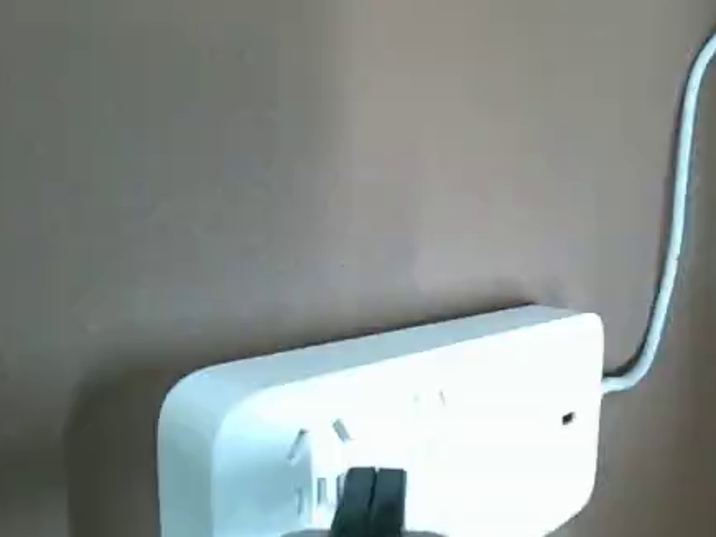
Query: Range to the point at <204, 228>? Use a full sentence.
Result: The distance between the camera and the point at <204, 228> comes out to 0.165 metres.
Query: Please report the distance between the lens and the point at <390, 160>. Use a full sentence.
Result: Relative to the camera, the point at <390, 160> sits at a depth of 0.208 metres.
Query: distance from the point at <381, 476> to the point at <97, 285>? Use a full sentence.
Result: The straight-line distance between the point at <381, 476> and the point at <97, 285> is 0.077 metres.
Query: Tell me the distance from the viewpoint to the point at <553, 104>. Use a full sentence.
Result: Measured from the camera, the point at <553, 104> is 0.273 metres away.
